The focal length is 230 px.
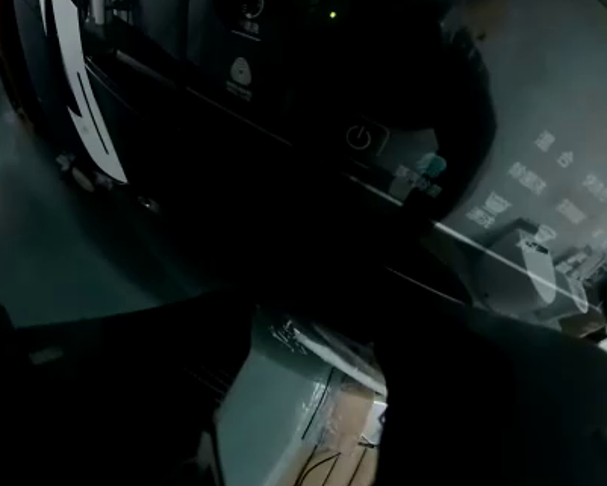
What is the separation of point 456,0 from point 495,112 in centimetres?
3.1

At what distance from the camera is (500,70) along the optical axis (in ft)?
0.113

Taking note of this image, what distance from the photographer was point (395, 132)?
6.1 centimetres

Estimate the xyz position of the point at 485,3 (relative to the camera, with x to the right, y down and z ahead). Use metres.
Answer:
(0.042, -0.051, 0.024)

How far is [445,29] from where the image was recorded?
0.033m

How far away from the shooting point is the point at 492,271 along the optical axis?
87 millimetres

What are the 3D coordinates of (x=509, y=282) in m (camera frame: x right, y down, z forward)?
(0.094, 0.024, 0.087)

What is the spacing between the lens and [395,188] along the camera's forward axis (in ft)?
0.256

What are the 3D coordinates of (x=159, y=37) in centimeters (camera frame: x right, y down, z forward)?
(-7.3, -9.3, 7.1)

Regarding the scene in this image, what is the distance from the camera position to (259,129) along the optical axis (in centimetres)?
8.6

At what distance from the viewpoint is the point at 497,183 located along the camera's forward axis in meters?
0.058

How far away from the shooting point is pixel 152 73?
92 millimetres

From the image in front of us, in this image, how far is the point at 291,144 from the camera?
85 millimetres
